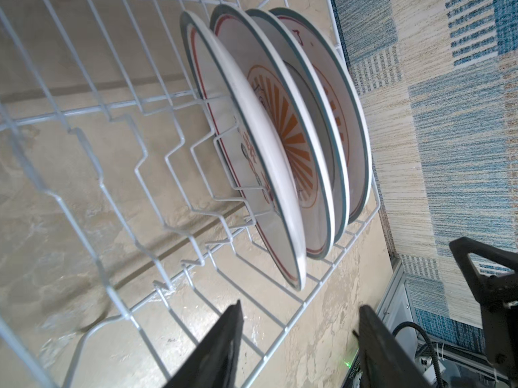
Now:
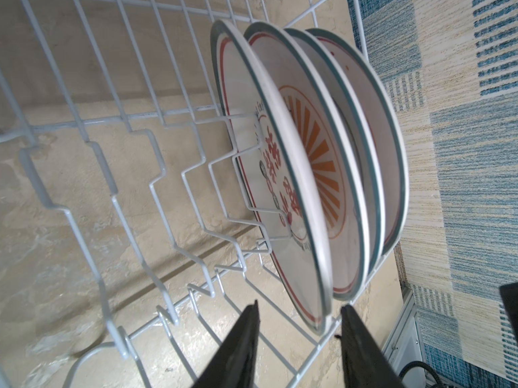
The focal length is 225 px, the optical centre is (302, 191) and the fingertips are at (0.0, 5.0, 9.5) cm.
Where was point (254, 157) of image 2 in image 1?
[234, 138]
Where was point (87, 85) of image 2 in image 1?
[63, 78]
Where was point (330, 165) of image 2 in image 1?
[300, 137]
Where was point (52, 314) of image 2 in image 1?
[56, 294]
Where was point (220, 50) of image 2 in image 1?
[191, 38]
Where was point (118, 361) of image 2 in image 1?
[123, 333]
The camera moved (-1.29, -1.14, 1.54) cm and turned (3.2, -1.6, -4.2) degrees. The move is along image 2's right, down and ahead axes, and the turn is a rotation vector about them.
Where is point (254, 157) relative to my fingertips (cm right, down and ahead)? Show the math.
Match in image 1: (234, 138)
Lens distortion: small, but non-square pixels can throw off triangulation
Estimated depth ≈ 22.4 cm
Right of the camera ≈ -4.7 cm
Down from the camera ≈ -3.1 cm
From the fingertips = (right, down, depth) − fingertips = (-4.7, -3.1, 22.4) − (0.0, 5.0, 9.5) = (-4.7, -8.1, 12.9) cm
Between the fingers? no
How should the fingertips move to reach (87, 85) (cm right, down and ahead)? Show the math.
Match in image 1: (63, 78)
Lens distortion: small
With the camera's turn undone = (63, 78) rotated by (-3.2, 1.6, 4.2) degrees = (90, 80)
Disparity in y = 80 − 85 = -5 px, too small to triangulate
Estimated depth ≈ 17.3 cm
Right of the camera ≈ -16.6 cm
Down from the camera ≈ -7.6 cm
From the fingertips = (right, down, depth) − fingertips = (-16.6, -7.6, 17.3) − (0.0, 5.0, 9.5) = (-16.6, -12.6, 7.8) cm
Between the fingers? no
